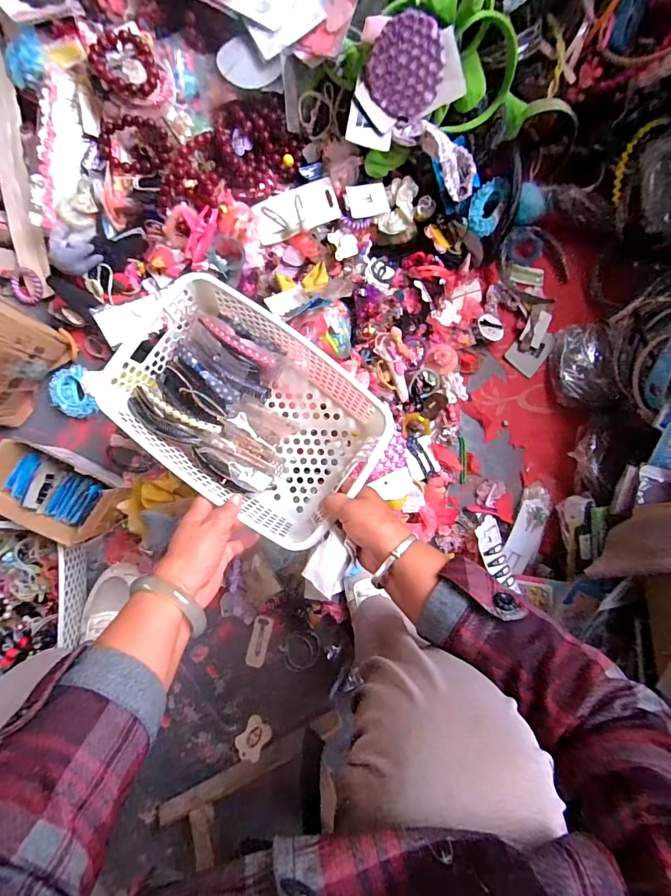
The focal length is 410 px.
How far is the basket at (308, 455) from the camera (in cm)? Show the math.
Endpoints: (137, 323), (355, 494)
True size: about 33.2 cm
Size in the image = sqrt((355 - 137)^2 + (494 - 323)^2) = 277 px
Depth = focal length * true size / size in the image = 410 * 33.2 / 277 = 49.1 cm
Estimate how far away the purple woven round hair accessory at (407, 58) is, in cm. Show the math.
Endpoints: (405, 9), (405, 122)
True size: about 14.4 cm
Size in the image = 122 - 9 = 113 px
Depth = focal length * true size / size in the image = 410 * 14.4 / 113 = 52.2 cm
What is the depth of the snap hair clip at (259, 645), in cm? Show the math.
Endpoints: (265, 615), (253, 668)
True size: about 8.4 cm
Size in the image = sqrt((265 - 253)^2 + (668 - 615)^2) = 54 px
Depth = focal length * true size / size in the image = 410 * 8.4 / 54 = 63.8 cm
